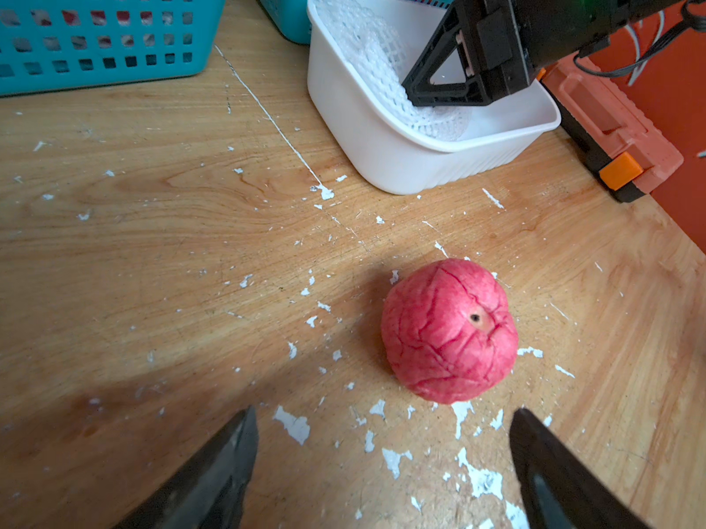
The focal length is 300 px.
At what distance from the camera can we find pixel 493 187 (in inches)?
11.56

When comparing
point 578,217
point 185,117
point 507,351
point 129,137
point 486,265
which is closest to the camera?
point 507,351

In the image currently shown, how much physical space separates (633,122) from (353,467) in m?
0.579

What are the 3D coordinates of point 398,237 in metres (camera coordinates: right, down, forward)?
(0.036, -0.019, 0.222)

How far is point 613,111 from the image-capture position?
382 millimetres

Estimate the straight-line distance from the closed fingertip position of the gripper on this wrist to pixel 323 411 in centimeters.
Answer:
6.7

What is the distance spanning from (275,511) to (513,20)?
273 mm

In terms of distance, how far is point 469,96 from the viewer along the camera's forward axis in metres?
0.215

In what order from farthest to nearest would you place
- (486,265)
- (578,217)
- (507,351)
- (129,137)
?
(578,217) > (486,265) > (129,137) > (507,351)

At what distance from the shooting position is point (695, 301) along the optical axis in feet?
1.077

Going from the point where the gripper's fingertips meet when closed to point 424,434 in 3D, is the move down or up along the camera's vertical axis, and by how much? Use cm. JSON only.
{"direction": "down", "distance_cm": 4.0}

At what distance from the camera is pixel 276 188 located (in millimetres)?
208

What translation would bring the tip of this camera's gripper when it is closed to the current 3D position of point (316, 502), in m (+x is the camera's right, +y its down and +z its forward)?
(-0.027, 0.051, 0.041)

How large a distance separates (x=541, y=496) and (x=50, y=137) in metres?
0.263

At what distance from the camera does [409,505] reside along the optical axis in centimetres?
14.7

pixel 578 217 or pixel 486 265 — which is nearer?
pixel 486 265

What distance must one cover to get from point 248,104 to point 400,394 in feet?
0.729

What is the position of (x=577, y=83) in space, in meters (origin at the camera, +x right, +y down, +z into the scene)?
(0.327, -0.247, 0.390)

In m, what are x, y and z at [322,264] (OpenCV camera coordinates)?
(-0.018, 0.000, 0.192)

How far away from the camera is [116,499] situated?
0.400 feet

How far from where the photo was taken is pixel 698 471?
8.30 inches

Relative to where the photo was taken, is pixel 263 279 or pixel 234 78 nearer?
pixel 263 279

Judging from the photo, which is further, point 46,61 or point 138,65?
point 138,65

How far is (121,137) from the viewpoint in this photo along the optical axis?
0.189 m

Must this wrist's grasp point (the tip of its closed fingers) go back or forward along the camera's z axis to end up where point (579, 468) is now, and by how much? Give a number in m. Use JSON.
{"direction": "back", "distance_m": 0.031}

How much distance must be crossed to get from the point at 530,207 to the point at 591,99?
241 mm

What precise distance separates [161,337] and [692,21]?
1.054ft
